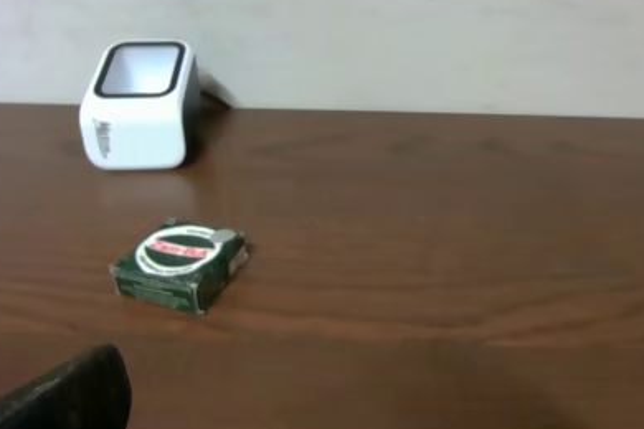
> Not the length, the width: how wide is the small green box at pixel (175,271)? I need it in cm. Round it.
7 cm
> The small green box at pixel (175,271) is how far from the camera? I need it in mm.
328 mm
